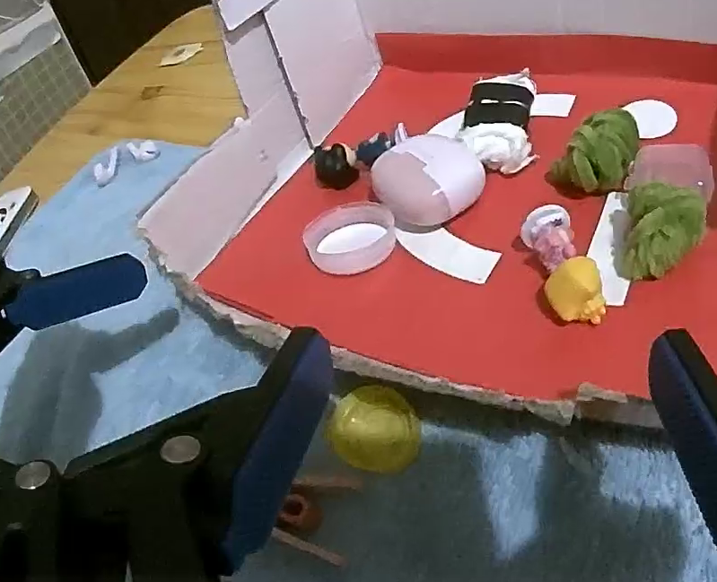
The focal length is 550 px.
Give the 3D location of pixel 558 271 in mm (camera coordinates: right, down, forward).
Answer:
(69, -6, 184)

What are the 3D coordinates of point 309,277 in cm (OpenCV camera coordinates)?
(-2.2, -0.6, 24.7)

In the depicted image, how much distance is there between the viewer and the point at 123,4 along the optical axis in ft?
3.582

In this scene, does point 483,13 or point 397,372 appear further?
point 483,13

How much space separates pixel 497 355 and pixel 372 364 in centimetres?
5.9

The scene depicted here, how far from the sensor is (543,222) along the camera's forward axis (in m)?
0.204

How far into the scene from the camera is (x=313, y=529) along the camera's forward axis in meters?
0.182

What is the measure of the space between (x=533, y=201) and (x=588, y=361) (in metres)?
0.089

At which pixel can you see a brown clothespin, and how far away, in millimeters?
(312, 515), 180 millimeters

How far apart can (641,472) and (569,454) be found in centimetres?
2.4

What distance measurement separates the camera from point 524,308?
20.0 centimetres

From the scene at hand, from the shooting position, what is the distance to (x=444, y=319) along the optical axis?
0.209 m

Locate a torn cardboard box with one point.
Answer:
[492, 391]

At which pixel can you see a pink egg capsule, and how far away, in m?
(429, 183), 0.231 m

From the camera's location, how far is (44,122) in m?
0.993

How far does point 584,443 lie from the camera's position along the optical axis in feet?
0.539

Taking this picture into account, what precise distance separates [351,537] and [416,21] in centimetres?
28.5

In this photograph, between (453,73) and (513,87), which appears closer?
(513,87)

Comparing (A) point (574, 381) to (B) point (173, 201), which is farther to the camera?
(B) point (173, 201)

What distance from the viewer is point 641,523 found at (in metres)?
0.143
